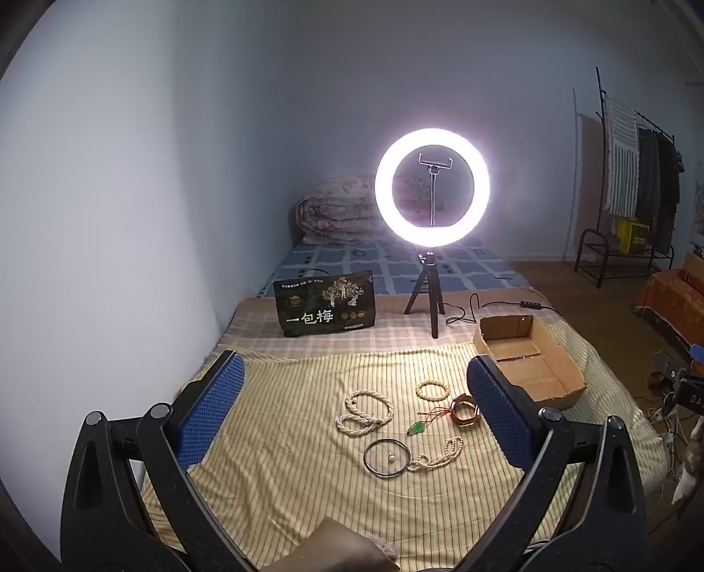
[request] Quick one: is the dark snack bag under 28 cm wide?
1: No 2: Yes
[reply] 2
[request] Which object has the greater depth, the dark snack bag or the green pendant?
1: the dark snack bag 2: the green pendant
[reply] 1
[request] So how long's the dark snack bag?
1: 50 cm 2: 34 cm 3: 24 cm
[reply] 3
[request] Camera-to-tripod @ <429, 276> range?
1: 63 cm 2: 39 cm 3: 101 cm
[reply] 1
